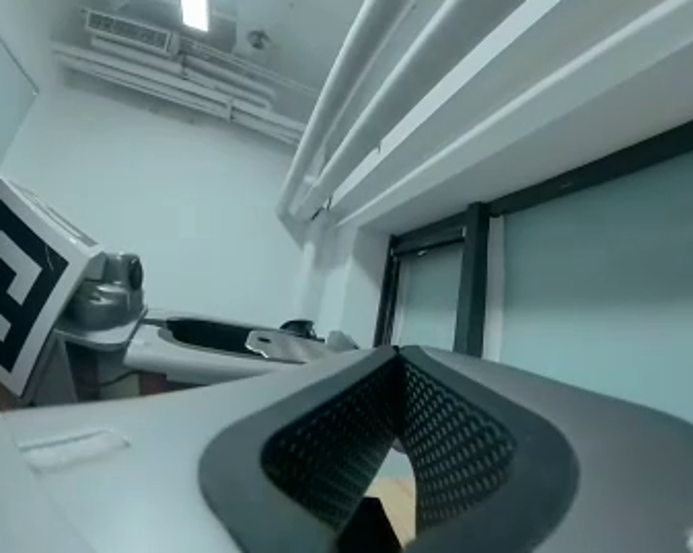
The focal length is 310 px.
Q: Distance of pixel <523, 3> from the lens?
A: 46.6 centimeters
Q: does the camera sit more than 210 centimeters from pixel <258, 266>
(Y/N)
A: Y
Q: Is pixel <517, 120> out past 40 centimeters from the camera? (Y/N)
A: Y
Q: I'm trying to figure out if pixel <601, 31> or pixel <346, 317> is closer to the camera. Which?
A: pixel <601, 31>
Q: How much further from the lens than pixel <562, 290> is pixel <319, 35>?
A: 113.1 centimeters
